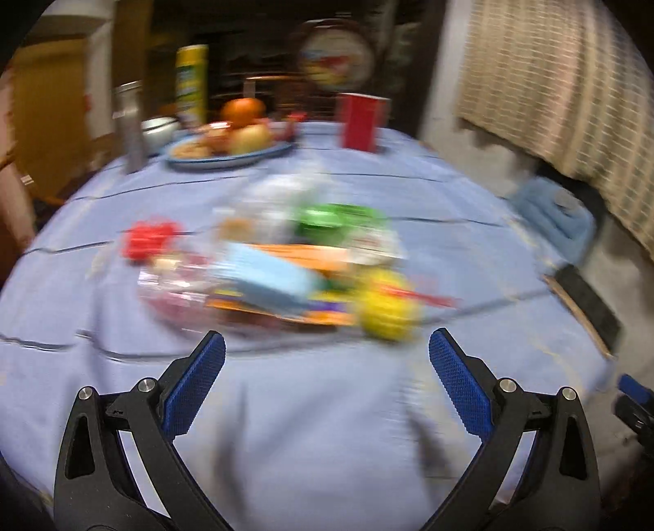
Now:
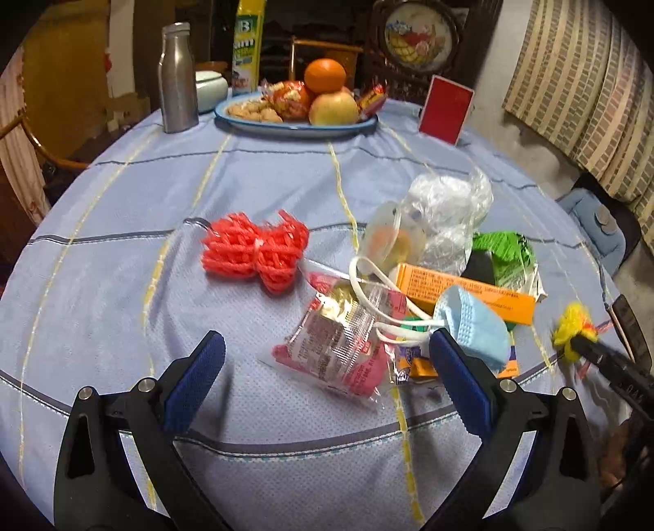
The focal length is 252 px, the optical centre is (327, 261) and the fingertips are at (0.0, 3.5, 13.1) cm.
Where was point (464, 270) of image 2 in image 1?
[289, 240]
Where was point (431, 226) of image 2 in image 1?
[256, 213]
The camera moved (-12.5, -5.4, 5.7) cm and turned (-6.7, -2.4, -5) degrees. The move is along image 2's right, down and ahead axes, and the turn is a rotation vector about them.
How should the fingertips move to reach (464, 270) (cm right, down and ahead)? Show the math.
Same point in image 1: (289, 240)
Lens distortion: too large to triangulate
Depth by eye ≈ 17.2 cm
Right of the camera ≈ 10.4 cm
Down from the camera ≈ 0.7 cm
From the fingertips = (right, down, depth) − fingertips = (10.4, 0.7, 17.2) − (0.0, 3.5, 13.1) = (10.4, -2.8, 4.1) cm
Between the fingers? no
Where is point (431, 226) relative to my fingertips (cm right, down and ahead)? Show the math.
Same point in image 1: (256, 213)
Lens distortion: small
Corrected for the turn = (256, 213) rotated by (6.7, 2.4, 5) degrees = (271, 177)
Shift in x = 271 − 431 = -160 px
Pixels from centre = 271 − 327 = -56 px
Depth = (focal length × move right − pixels from centre × move ahead) ÷ shift = (252 × (-12.5) − (-56) × 5.7) ÷ (-160) = (-3150 − (-319.2)) ÷ (-160) = -2830.8 ÷ (-160) = 17.7 cm
Right of the camera ≈ 7.8 cm
Down from the camera ≈ -2.6 cm
From the fingertips = (right, down, depth) − fingertips = (7.8, -2.6, 17.7) − (0.0, 3.5, 13.1) = (7.8, -6.1, 4.6) cm
Between the fingers? no
